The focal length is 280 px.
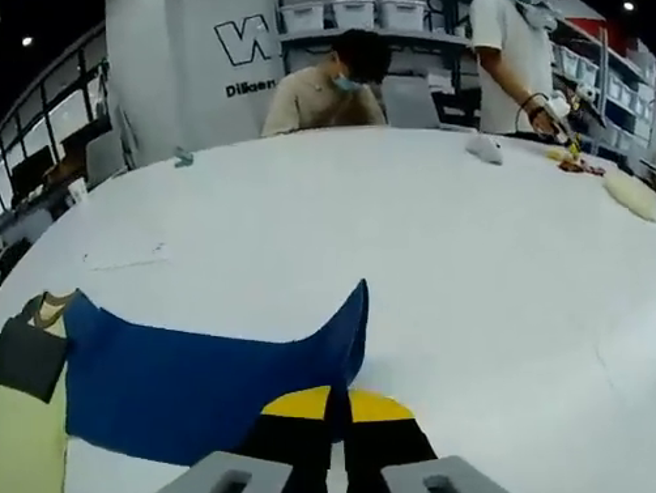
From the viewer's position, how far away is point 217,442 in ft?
0.445

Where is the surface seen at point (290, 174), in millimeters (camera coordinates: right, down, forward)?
(-73, -142, 527)

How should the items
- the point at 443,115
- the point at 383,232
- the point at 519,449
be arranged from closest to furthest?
the point at 519,449
the point at 383,232
the point at 443,115

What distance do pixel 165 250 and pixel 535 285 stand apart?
476 mm

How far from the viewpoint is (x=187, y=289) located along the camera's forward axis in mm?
280

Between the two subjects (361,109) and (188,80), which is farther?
(188,80)

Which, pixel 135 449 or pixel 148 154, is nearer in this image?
pixel 135 449

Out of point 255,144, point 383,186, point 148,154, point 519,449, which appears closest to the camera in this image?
point 519,449

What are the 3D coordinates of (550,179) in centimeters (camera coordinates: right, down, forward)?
(51.8, -16.6, 47.7)

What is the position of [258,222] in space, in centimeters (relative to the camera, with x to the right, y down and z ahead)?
(-9.9, -3.4, 38.3)

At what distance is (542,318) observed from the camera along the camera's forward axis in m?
0.201

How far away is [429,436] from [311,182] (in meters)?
0.426

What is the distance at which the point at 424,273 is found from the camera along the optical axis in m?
0.270

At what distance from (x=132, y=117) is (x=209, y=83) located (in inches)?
30.38

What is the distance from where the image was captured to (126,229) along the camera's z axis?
43.2 centimetres

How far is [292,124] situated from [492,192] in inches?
31.76

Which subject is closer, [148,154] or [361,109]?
[361,109]

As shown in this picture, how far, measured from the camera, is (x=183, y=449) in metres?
0.130

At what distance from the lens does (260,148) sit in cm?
74.0

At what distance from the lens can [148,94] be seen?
177.1cm

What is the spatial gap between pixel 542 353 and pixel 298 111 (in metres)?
1.083

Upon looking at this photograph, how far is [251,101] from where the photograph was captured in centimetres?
219.4

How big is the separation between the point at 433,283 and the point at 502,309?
7.6 cm
